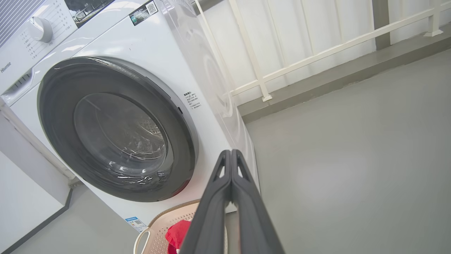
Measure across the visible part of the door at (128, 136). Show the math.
Actual size ≈ 44.9 cm
Endpoints: (40, 86), (193, 173)
Size in pixels = √((193 − 40)² + (173 − 86)²) = 176 px
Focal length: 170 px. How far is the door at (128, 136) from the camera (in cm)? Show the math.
Distance from the camera = focal length × actual size ÷ size in pixels = 170 × 44.9 ÷ 176 = 43.4 cm
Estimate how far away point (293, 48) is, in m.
1.14
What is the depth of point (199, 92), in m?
0.43
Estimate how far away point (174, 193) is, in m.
0.55
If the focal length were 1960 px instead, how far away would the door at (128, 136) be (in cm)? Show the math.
Distance from the camera = focal length × actual size ÷ size in pixels = 1960 × 44.9 ÷ 176 = 500.0 cm
